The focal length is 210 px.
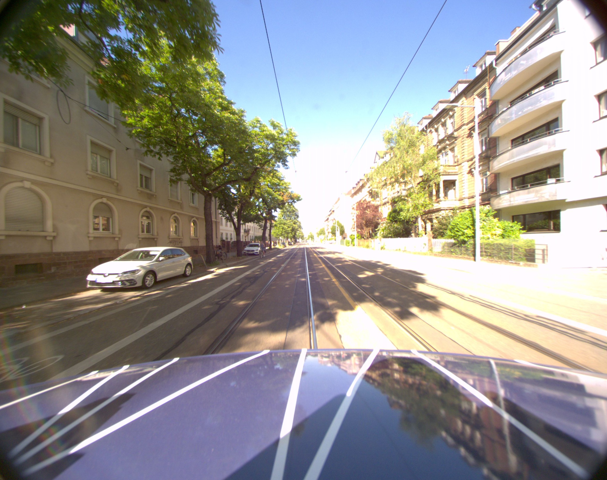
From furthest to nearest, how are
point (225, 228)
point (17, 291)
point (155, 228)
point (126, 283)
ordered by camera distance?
point (225, 228) → point (155, 228) → point (17, 291) → point (126, 283)

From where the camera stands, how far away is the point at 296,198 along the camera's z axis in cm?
3081

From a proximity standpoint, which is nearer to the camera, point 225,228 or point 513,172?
point 513,172

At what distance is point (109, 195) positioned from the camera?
1140cm

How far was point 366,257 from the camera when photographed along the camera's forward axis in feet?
62.3

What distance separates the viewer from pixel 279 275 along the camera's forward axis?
1045 cm

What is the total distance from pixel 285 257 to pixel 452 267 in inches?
546

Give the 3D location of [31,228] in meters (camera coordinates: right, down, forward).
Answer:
(-10.52, -0.53, 8.22)

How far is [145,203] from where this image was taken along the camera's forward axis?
13986 millimetres

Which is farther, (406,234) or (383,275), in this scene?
(406,234)

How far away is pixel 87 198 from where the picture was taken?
10.2 m

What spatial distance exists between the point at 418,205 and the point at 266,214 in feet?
66.9

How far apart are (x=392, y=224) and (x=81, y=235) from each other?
31317 mm

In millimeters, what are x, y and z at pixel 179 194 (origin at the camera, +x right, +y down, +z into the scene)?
(-10429, -3977, 17831)

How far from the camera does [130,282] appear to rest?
6885 mm

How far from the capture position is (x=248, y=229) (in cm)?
6138

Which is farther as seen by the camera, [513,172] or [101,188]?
[513,172]

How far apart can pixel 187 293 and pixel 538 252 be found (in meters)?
14.1

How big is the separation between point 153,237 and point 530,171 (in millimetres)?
26099

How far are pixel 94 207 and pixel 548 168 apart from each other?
86.5ft

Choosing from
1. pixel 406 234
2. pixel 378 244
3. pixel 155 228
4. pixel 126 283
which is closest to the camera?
pixel 126 283

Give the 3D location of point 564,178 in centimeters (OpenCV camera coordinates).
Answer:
(1512, -373, 1240)

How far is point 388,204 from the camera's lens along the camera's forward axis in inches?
1559
